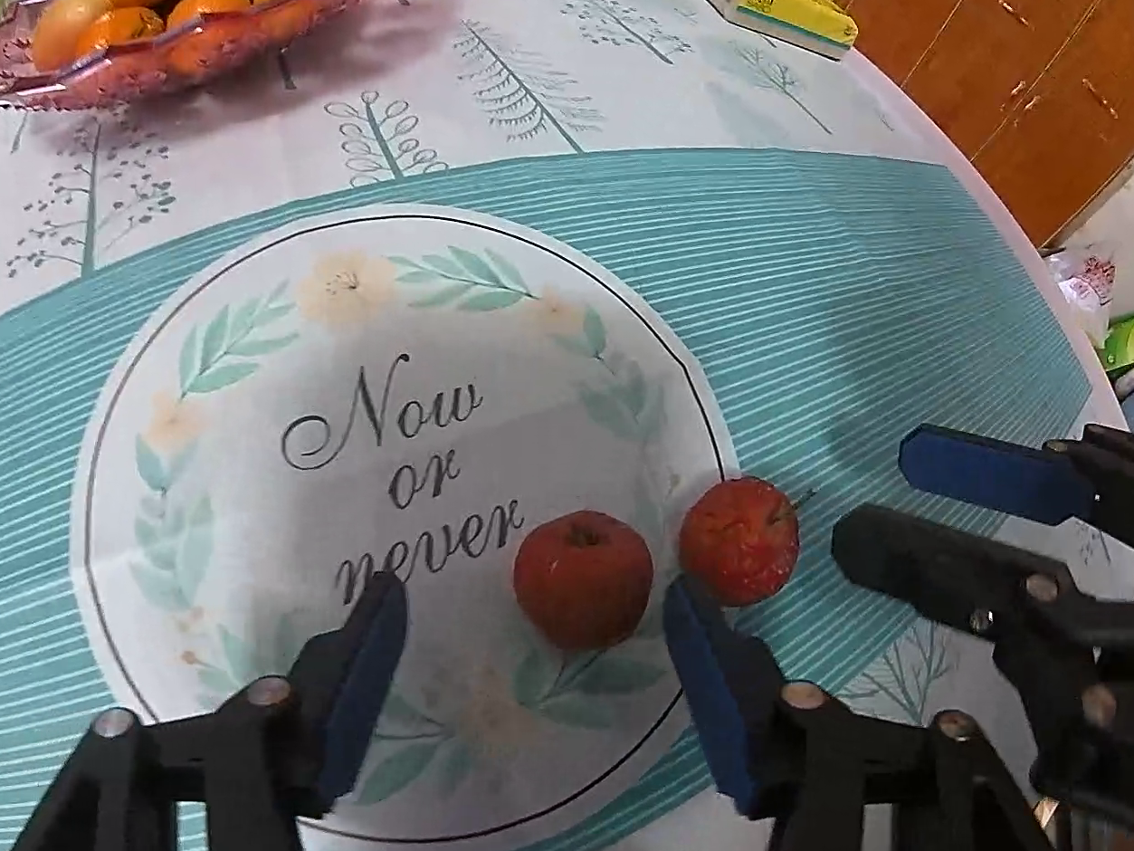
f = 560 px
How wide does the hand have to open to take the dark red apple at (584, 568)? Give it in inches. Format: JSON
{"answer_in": 1.3}
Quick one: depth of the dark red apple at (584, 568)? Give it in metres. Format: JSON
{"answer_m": 0.120}
